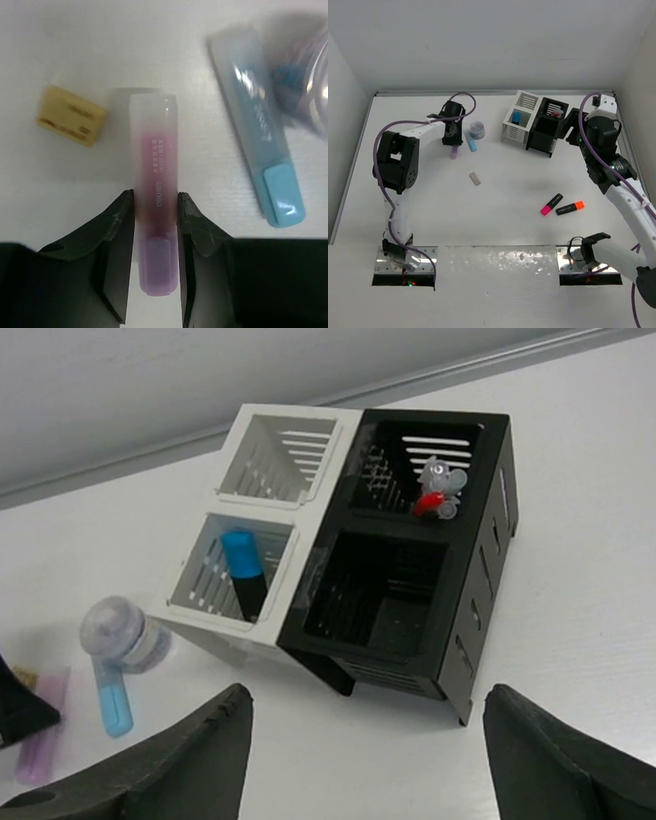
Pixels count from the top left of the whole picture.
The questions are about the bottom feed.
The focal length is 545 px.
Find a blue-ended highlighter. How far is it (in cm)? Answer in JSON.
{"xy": [242, 559], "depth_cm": 40.7}
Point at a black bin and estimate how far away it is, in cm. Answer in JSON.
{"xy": [478, 595], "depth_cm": 36.8}
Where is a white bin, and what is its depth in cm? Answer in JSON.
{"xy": [222, 636], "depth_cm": 37.3}
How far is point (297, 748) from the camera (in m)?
0.445
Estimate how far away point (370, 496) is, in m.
0.392
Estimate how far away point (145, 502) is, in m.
0.607
